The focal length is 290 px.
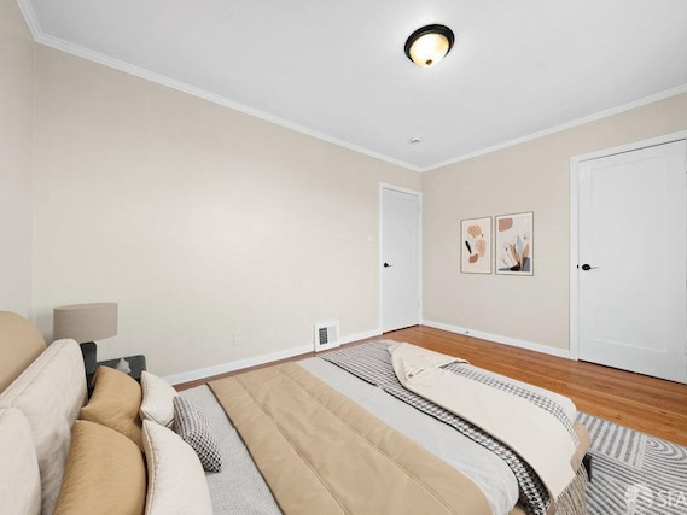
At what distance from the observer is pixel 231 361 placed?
286 centimetres

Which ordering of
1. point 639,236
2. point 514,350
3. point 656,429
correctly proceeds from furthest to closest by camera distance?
1. point 514,350
2. point 639,236
3. point 656,429

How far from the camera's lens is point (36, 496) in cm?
66

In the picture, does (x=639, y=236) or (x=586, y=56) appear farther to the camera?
(x=639, y=236)

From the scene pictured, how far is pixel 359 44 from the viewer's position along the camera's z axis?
6.72 feet

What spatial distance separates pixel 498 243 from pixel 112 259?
4.13 metres

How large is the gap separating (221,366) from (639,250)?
4237 millimetres

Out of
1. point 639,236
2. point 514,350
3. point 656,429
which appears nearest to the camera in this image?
point 656,429

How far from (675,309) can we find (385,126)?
11.1 ft

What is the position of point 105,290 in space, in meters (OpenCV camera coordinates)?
(-1.82, 0.25, 2.30)

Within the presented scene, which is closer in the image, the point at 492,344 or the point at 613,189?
the point at 613,189

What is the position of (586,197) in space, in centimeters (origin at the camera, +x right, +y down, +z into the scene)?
(267, -66, 299)

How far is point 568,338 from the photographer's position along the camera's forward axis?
3121mm

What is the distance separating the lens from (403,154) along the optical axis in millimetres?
4157

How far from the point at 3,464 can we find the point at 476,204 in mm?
4389

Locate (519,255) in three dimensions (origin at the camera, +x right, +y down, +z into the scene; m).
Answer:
(2.26, -0.03, 3.53)

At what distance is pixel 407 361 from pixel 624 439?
4.95 feet

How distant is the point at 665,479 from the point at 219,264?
11.1 feet

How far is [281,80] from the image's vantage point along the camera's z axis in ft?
8.23

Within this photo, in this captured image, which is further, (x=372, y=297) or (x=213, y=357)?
(x=372, y=297)

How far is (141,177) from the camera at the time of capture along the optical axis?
8.01ft

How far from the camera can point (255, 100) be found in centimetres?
283

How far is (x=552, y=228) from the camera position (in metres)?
3.24
